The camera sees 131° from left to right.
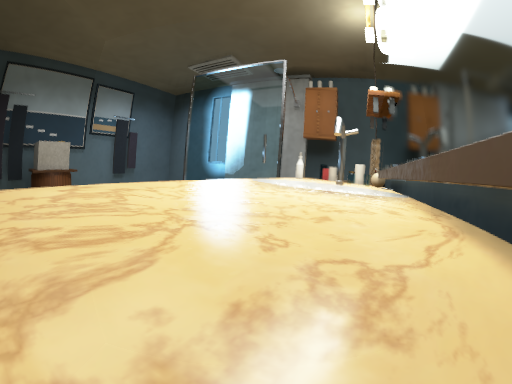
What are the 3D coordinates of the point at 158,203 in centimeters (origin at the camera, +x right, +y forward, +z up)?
(-16.3, 35.0, -1.9)

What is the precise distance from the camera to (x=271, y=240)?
215 millimetres

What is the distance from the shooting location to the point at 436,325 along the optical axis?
0.07 metres

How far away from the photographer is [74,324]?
0.06 m

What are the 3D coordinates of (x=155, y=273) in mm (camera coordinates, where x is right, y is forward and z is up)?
(-63, 124, -51)

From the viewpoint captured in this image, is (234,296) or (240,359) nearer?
(240,359)

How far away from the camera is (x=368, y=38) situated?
1.48 meters

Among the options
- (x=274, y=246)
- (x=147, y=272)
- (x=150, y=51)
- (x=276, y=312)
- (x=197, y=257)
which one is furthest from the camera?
(x=150, y=51)

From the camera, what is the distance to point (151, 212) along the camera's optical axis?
11.11 inches

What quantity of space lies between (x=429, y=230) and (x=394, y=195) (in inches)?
26.68

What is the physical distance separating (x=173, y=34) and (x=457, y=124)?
294.1 centimetres

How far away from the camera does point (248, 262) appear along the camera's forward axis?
0.16 metres

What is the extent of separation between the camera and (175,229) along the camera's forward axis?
22.1 cm

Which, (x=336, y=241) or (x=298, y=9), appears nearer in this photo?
(x=336, y=241)

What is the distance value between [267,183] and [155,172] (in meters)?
4.15

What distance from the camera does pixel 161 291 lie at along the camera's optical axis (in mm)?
106

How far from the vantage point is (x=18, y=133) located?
178.1cm

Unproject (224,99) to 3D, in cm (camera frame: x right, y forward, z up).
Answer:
(-56.5, 374.4, 165.9)

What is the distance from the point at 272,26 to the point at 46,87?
338.4cm

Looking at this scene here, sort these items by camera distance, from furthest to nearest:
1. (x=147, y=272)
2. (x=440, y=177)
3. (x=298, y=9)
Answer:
(x=298, y=9) > (x=440, y=177) > (x=147, y=272)

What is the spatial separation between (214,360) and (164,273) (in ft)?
0.25

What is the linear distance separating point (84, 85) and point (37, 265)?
4.17 metres

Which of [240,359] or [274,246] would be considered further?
[274,246]
